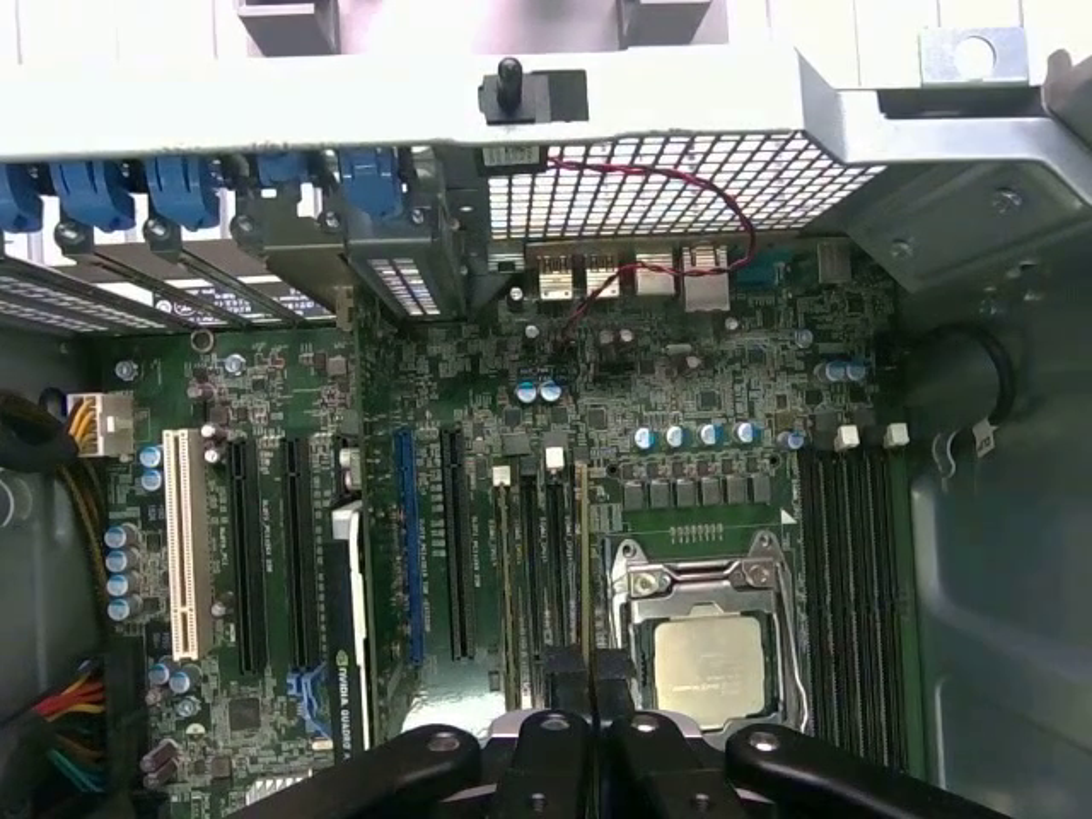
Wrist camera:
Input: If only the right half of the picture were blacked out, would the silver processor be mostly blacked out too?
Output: yes
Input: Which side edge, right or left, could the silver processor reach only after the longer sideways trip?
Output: left
